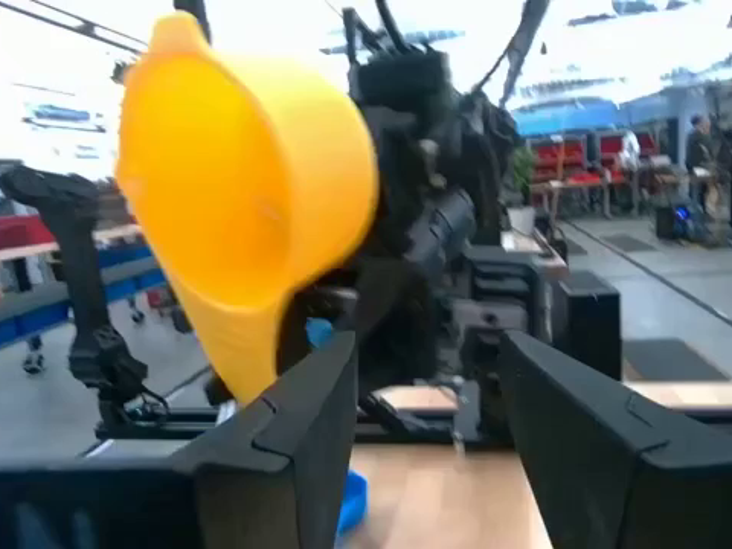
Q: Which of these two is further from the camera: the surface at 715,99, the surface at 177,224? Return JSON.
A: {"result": "surface at 715,99"}
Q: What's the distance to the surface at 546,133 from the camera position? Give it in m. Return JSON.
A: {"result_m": 5.29}
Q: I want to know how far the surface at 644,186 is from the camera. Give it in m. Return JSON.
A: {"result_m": 5.23}
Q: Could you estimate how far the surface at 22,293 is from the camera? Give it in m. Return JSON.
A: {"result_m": 3.34}
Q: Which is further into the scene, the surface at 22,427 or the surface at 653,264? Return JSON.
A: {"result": "surface at 653,264"}
